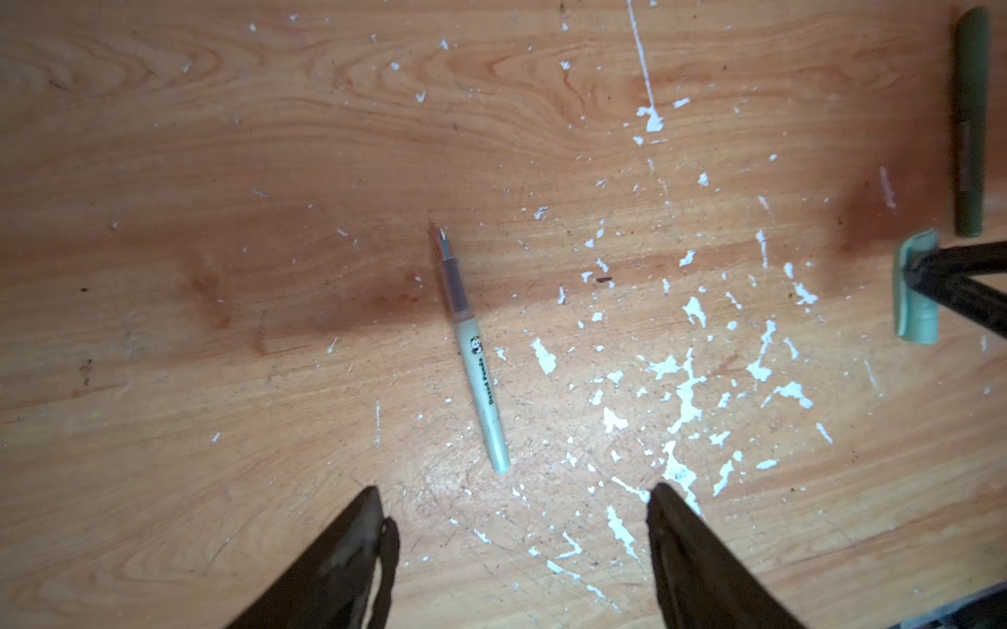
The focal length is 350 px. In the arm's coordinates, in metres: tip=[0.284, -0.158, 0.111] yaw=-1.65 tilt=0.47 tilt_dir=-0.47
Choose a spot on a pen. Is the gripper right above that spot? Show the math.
Pen: at (472, 349)
Going straight down, the gripper lands at: (473, 398)
Gap right in the image ~ -0.001 m
Gap up in the image ~ 0.025 m
Image right, in the arm's axes = (cos(yaw), sin(yaw)) = (cos(-1.65), sin(-1.65)) = (-0.079, -0.997)
Image up, in the arm's axes = (-sin(yaw), cos(yaw)) = (0.997, -0.079)
Move = gap right * image right + gap up * image up = -0.001 * (-0.079, -0.997) + 0.025 * (0.997, -0.079) = (0.025, -0.001) m
Goal = tip + move = (0.284, -0.158) + (0.025, -0.001) = (0.309, -0.159) m
Length of the move = sqrt(0.025**2 + (-0.001)**2) = 0.025 m
Lined up (within 0.02 m)? 0.025 >= 0.02, so no
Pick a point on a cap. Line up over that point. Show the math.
Cap: at (921, 322)
Going straight down, the gripper lands at: (473, 398)
Gap right in the image ~ 0.233 m
Gap up in the image ~ 0.037 m
Image right, in the arm's axes = (cos(yaw), sin(yaw)) = (cos(-1.65), sin(-1.65)) = (-0.079, -0.997)
Image up, in the arm's axes = (-sin(yaw), cos(yaw)) = (0.997, -0.079)
Move = gap right * image right + gap up * image up = 0.233 * (-0.079, -0.997) + 0.037 * (0.997, -0.079) = (0.018, -0.235) m
Goal = tip + move = (0.284, -0.158) + (0.018, -0.235) = (0.302, -0.393) m
Length of the move = sqrt(0.018**2 + (-0.235)**2) = 0.236 m
Already lined up (within 0.02 m)? 0.236 >= 0.02, so no
